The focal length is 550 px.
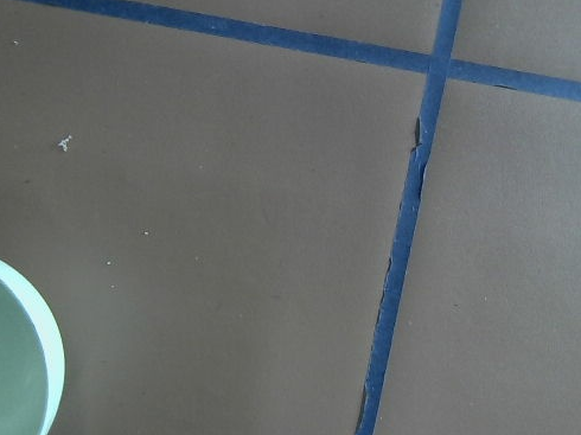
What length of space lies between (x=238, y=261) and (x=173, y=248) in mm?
37

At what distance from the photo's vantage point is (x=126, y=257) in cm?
30.3

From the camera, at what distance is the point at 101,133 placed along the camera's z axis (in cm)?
30.1

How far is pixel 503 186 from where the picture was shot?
0.291 m

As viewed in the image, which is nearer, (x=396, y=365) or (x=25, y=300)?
(x=25, y=300)

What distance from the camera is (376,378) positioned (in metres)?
0.298

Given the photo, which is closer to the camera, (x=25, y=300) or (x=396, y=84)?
(x=25, y=300)

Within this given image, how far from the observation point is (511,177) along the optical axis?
291mm

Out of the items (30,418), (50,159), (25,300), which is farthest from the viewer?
(50,159)

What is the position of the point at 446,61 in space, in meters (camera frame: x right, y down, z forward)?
(0.082, -0.082, 0.290)

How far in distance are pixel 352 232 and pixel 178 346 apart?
0.115 meters

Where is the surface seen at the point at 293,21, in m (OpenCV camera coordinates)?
(0.002, -0.104, 0.294)

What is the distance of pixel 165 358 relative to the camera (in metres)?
0.303

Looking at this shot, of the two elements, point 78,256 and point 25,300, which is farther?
point 78,256

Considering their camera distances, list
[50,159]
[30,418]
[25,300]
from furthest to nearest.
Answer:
[50,159]
[30,418]
[25,300]

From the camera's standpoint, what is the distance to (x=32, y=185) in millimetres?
304

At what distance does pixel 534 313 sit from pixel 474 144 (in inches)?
3.82

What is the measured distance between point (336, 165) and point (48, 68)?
16.5cm

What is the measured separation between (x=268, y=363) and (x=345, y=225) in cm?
8.7

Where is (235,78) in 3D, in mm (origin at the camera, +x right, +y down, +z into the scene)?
(-29, -74, 297)

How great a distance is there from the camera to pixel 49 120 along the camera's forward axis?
303mm

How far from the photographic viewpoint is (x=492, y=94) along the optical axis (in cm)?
29.0

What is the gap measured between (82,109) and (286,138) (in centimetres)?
11.2
